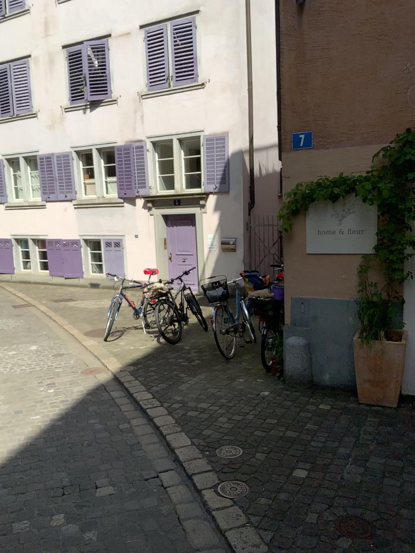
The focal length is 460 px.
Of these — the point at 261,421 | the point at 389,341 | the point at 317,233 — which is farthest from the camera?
the point at 317,233

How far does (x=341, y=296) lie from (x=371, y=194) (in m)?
1.04

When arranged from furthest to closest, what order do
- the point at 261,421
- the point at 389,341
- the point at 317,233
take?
the point at 317,233 → the point at 389,341 → the point at 261,421

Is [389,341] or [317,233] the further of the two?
[317,233]

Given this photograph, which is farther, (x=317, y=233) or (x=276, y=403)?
(x=317, y=233)

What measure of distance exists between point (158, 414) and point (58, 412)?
939 millimetres

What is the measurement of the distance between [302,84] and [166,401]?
129 inches

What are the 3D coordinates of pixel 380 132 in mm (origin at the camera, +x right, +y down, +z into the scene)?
(1557, -1295, 4184)

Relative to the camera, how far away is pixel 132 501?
276cm

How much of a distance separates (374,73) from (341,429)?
3.09 metres

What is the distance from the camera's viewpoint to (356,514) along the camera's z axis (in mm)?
2471

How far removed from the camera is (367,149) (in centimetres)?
425

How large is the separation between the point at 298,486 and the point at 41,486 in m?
1.62

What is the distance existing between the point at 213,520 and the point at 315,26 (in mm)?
4173

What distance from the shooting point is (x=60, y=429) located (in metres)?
3.83

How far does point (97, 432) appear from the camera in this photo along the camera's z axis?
149 inches

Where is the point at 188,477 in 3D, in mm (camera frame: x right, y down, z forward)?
(-131, 1305, 2979)

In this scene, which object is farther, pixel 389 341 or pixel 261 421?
pixel 389 341

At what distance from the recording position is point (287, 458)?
3129 mm

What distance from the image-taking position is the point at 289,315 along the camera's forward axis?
4.83 meters

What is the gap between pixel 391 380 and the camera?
4086mm

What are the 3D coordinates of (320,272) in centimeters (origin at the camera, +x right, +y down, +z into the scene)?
(111, -3, 462)

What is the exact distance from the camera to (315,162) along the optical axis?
4.45 m
